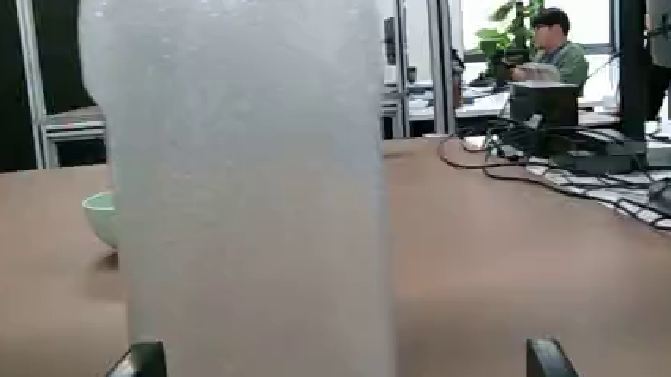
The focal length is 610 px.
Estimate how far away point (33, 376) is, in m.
0.38
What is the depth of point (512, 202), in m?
0.77
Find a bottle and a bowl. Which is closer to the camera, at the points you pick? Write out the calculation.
Bottle: pixel (234, 67), depth ≈ 15.2 cm
Bowl: pixel (101, 210), depth ≈ 58.7 cm
Compare the depths: 15.2 < 58.7
Answer: bottle
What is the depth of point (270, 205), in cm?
15.8
